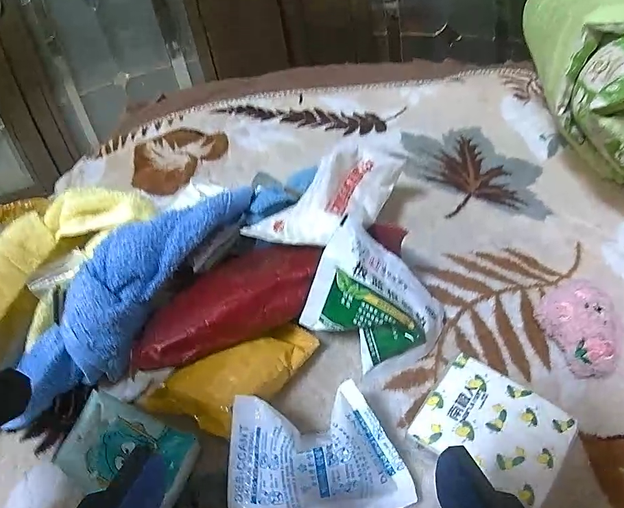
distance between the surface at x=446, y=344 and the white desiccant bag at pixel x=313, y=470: 4.2 inches
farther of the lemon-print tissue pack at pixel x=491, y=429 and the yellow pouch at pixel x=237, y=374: The yellow pouch
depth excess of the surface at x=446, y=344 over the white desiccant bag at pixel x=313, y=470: 2.6 inches
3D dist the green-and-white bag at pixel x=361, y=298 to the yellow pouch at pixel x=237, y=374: 2.8 inches
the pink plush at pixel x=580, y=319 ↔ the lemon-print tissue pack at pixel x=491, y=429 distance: 3.4 inches
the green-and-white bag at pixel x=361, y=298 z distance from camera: 8.0 inches
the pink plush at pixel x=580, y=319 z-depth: 7.7 inches
